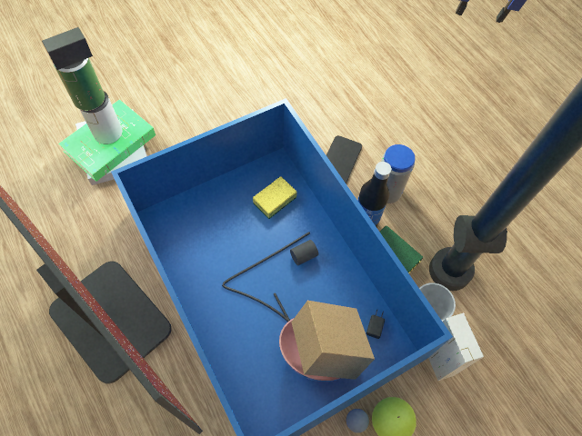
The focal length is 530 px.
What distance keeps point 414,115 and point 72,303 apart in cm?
92.5

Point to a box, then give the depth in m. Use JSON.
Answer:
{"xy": [456, 349], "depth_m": 0.921}

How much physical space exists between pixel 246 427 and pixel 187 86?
2.796 feet

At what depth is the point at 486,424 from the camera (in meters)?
1.012

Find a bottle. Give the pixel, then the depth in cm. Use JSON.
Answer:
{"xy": [376, 193], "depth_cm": 104.7}

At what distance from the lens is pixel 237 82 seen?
1387 mm

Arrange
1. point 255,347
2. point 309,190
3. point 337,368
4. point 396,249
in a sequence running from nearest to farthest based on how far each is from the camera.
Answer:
1. point 337,368
2. point 255,347
3. point 396,249
4. point 309,190

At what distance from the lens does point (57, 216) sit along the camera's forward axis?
119.0cm

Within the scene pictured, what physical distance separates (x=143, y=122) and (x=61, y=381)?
59.5 centimetres

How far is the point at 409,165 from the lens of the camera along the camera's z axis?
1.104 meters

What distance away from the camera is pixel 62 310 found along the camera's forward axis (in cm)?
108.1

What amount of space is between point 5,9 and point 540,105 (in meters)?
1.494

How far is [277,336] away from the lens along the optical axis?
3.530 feet

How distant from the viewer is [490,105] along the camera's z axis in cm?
137.5

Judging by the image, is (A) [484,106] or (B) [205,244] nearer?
(B) [205,244]

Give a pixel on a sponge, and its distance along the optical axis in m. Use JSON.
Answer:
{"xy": [275, 197], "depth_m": 1.193}

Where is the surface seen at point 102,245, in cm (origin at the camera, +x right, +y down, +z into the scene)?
(-41.6, 6.1, 116.0)

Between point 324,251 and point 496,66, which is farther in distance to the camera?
point 496,66

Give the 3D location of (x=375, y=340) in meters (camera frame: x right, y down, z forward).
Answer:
(0.172, 0.251, 1.078)

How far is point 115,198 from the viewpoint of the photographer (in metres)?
1.216
